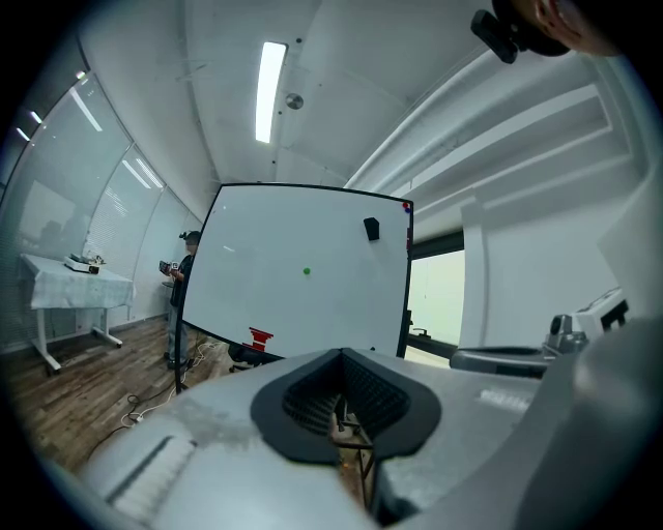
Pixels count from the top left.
- Could you figure out which of the magnet near x=307, y=272 and point x=424, y=239 is farther away? Reply in plain English.
- Between the magnet near x=307, y=272 and point x=424, y=239, the one lying at greater depth is point x=424, y=239.
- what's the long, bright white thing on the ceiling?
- a ceiling light
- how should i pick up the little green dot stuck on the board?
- grip it gently by its edges and pull it straight off without pushing hard on the board.
- Does the whiteboard near x=270, y=291 or point x=362, y=125 sit farther from the camera? Reply in plain English.
- Given the whiteboard near x=270, y=291 and point x=362, y=125, the farther one from the lens is point x=362, y=125.
- How far do you reckon the magnet near x=307, y=272 is from the spot near x=372, y=229? Reply in plain English.
- As the crow flies, the magnet near x=307, y=272 to the spot near x=372, y=229 is 36.8 cm.
- Quick check: how far is point x=266, y=354 from the whiteboard near x=270, y=291? Reply in plain English.
- distance from point x=266, y=354 to the whiteboard near x=270, y=291 is roughly 30.6 cm
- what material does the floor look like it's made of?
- wood
